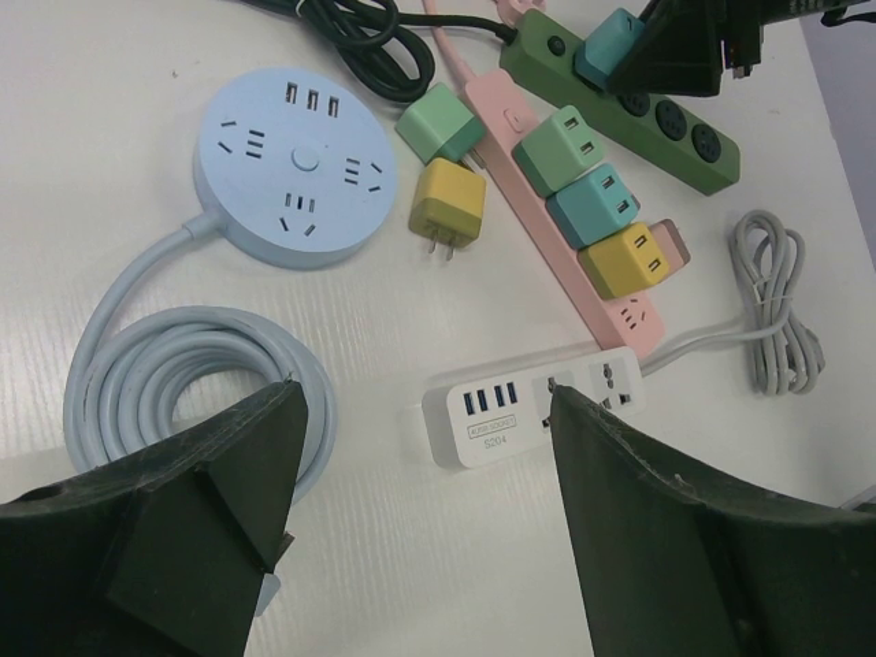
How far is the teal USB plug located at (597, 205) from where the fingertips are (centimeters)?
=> 23.0 centimeters
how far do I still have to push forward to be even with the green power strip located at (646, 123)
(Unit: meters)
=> 0.326 meters
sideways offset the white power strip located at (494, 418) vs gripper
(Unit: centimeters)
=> 3.3 centimeters to the right
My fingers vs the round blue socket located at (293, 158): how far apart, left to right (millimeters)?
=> 78 millimeters to the left
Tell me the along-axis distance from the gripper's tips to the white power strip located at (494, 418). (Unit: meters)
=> 0.078 meters
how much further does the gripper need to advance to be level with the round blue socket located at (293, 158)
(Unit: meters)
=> 0.170 meters
